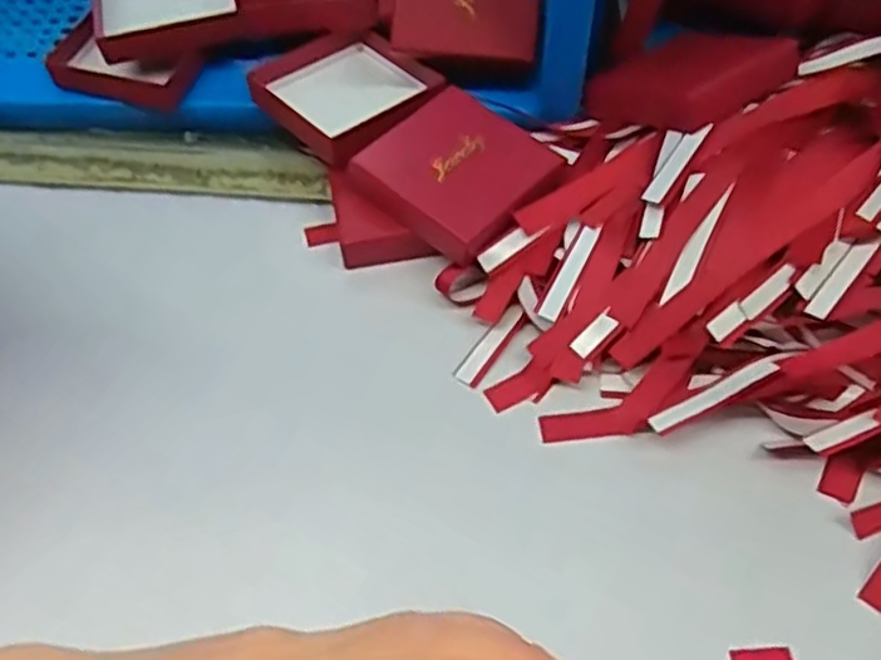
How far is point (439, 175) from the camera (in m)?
0.456
